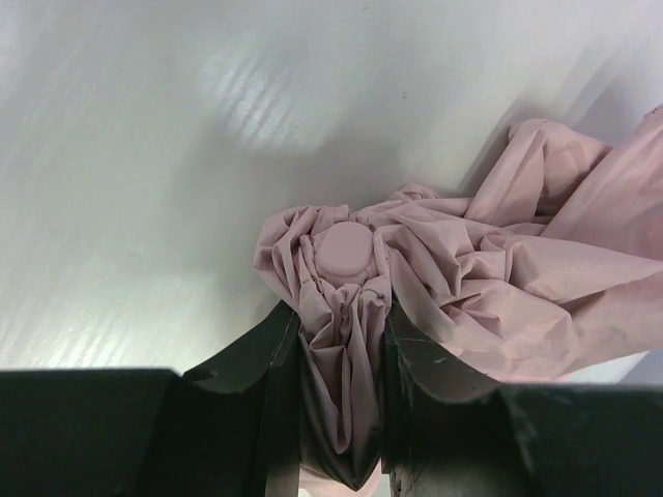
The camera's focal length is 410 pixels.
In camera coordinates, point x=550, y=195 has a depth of 16 cm.
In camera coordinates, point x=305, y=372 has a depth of 11 cm.
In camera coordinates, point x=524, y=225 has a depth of 16 cm.
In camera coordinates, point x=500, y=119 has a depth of 17 cm.
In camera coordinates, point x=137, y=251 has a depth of 12 cm.
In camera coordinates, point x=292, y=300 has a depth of 12 cm.
